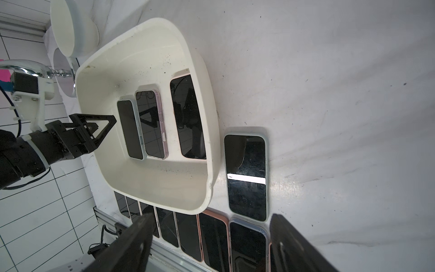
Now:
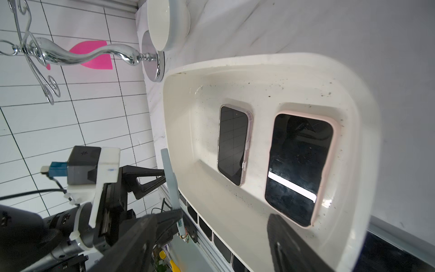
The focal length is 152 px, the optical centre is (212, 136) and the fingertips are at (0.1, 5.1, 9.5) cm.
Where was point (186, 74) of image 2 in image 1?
[95, 67]
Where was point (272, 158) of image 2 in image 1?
[176, 117]
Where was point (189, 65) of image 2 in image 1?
[92, 56]
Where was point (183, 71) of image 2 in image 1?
[89, 64]
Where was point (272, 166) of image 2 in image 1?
[178, 123]
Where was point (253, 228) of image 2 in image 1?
[185, 185]
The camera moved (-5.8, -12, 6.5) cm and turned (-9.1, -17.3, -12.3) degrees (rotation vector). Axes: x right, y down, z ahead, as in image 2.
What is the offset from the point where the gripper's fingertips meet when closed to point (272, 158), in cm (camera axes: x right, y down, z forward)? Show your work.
Same point in image 1: (176, 117)
Lens distortion: small
Without the rotation = (176, 117) rotated by (9.1, 17.3, 12.3) degrees = (229, 90)
Disparity in y = 90 - 158 = -68 px
Pixels from centre = 90 - 136 = -46 px
Depth = (focal length * move down - pixels from centre * move ahead) / disparity = (152 * (-12) - (-46) * 6.5) / (-68) = (-1824 - (-299)) / (-68) = -1525 / (-68) = 22.4 cm
Right of the camera: about 8.9 cm
Down from the camera: about 3.1 cm
From the fingertips = (right, down, depth) - fingertips = (8.9, 3.1, 22.4) - (0.1, 5.1, 9.5) = (8.8, -2.0, 12.9) cm
Between the fingers? no
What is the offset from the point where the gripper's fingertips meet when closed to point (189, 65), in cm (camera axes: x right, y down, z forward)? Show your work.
Same point in image 1: (92, 56)
Lens distortion: small
Without the rotation = (92, 56) rotated by (9.1, 17.3, 12.3) degrees = (165, 20)
Disparity in y = 20 - 65 = -45 px
Pixels from centre = 20 - 136 = -116 px
Depth = (focal length * move down - pixels from centre * move ahead) / disparity = (152 * (-12) - (-116) * 6.5) / (-45) = (-1824 - (-754)) / (-45) = -1070 / (-45) = 23.8 cm
Right of the camera: about -3.5 cm
Down from the camera: about -10.3 cm
From the fingertips = (right, down, depth) - fingertips = (-3.5, -10.3, 23.8) - (0.1, 5.1, 9.5) = (-3.6, -15.4, 14.3) cm
Between the fingers? no
